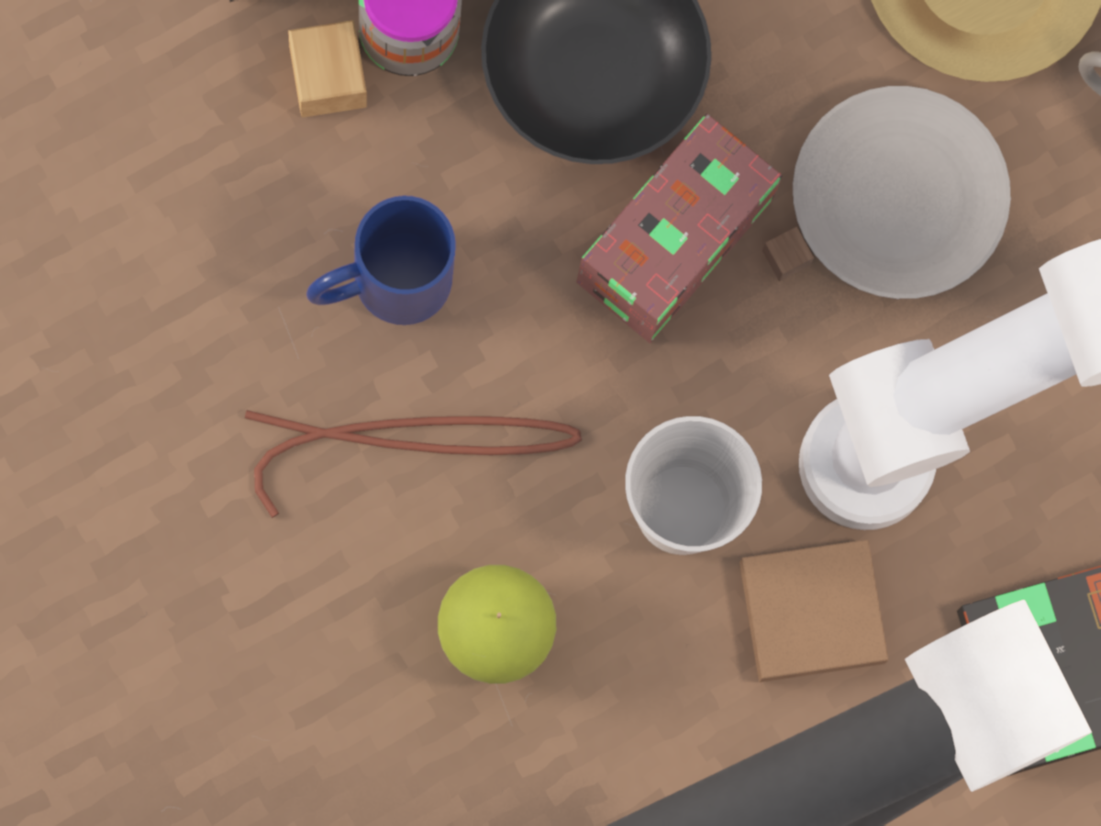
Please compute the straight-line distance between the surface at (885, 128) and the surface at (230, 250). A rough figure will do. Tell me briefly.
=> Approximately 0.5 m.
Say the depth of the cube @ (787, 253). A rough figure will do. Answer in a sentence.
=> The depth is 2.9 m.
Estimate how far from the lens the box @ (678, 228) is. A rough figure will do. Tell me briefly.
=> Depth: 2.8 m.
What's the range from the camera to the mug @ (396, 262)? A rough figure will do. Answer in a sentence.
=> It's roughly 2.9 m from the lens.
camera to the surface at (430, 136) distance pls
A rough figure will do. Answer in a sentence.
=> That's 2.9 m.
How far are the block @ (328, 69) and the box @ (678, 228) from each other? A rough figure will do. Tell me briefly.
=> Just about 0.3 m.
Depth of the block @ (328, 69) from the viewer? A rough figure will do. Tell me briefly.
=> Approximately 2.9 m.
